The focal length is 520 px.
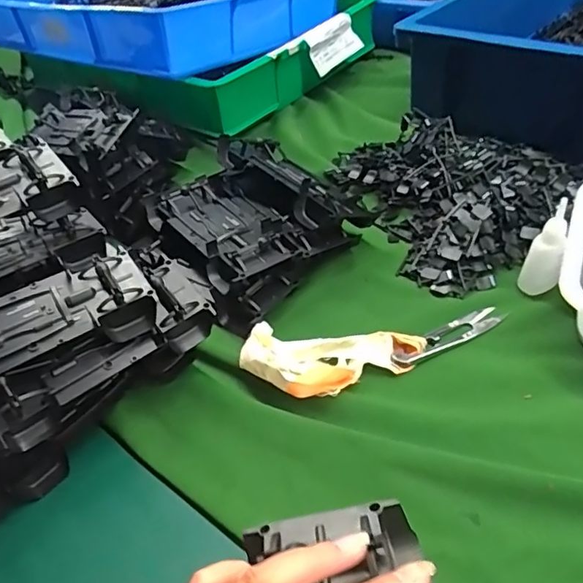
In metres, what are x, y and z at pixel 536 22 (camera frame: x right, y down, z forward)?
(0.356, -0.391, 0.821)

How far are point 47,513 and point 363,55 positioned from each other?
30.65 inches

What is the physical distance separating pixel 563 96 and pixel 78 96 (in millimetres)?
558

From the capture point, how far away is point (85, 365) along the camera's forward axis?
35.2 centimetres

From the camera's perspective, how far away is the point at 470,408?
14.51 inches

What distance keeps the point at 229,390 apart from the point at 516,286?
25.9cm

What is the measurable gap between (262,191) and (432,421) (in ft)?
1.098

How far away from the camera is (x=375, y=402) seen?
37.4 cm

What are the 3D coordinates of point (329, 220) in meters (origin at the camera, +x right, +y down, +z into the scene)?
(0.033, -0.061, 0.470)

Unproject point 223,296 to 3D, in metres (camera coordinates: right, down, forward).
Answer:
(-0.059, 0.005, 0.445)

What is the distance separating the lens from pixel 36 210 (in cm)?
41.9

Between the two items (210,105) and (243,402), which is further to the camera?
(210,105)

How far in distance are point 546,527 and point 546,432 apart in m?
0.069

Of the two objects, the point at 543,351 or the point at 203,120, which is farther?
the point at 203,120

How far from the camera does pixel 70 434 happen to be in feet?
1.223

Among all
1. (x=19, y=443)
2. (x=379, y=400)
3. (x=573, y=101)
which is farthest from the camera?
(x=573, y=101)

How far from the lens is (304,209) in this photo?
480mm

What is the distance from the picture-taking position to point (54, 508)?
34.4 cm

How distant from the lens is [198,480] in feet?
1.130

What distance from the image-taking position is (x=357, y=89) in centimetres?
78.9

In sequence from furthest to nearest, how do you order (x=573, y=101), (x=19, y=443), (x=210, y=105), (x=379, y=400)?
1. (x=210, y=105)
2. (x=573, y=101)
3. (x=379, y=400)
4. (x=19, y=443)

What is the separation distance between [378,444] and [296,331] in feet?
0.472

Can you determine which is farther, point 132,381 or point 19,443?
point 132,381
